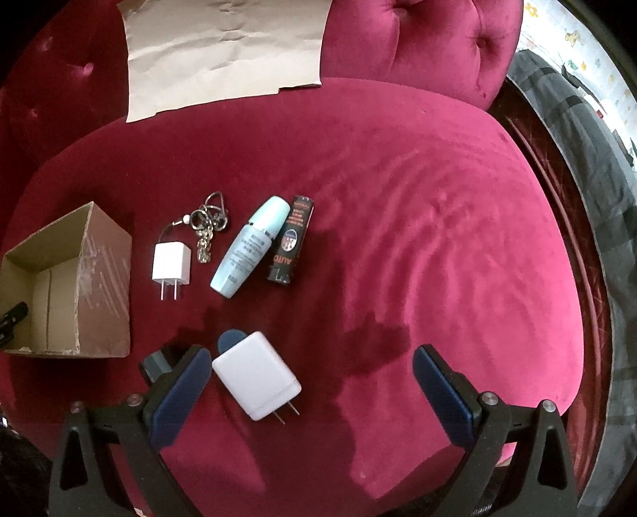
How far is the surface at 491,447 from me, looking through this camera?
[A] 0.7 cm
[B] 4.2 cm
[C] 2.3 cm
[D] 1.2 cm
[B] 4.2 cm
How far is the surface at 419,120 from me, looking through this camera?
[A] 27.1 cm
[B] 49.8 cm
[A] 27.1 cm
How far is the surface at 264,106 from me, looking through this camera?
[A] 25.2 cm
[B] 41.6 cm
[A] 25.2 cm
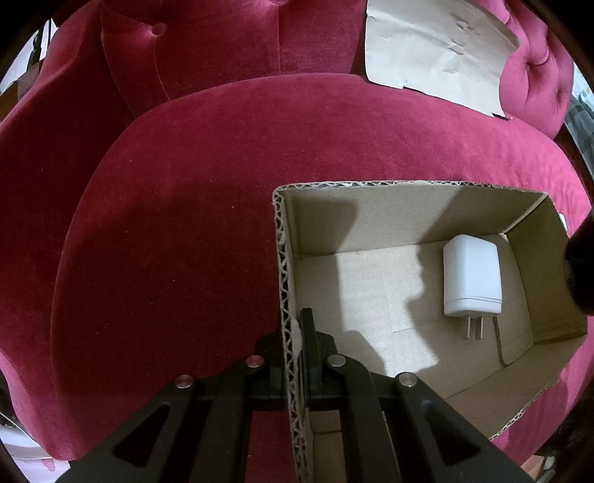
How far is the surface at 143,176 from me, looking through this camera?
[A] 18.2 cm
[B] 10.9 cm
[A] 18.2 cm
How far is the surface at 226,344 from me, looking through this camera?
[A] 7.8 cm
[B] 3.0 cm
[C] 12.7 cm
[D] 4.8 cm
[C] 12.7 cm
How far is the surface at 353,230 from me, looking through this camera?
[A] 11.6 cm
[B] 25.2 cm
[A] 11.6 cm
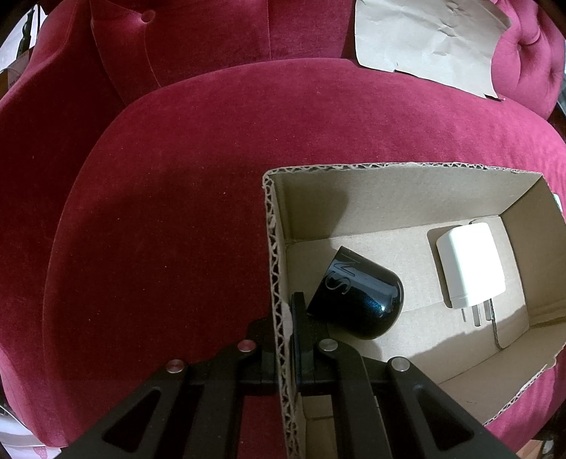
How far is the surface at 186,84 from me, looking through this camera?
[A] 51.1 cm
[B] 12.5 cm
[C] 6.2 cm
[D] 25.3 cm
[D] 25.3 cm
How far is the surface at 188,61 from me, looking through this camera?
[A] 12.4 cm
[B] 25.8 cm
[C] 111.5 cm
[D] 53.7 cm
[B] 25.8 cm
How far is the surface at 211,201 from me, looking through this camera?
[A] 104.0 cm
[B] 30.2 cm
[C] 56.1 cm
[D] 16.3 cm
[D] 16.3 cm
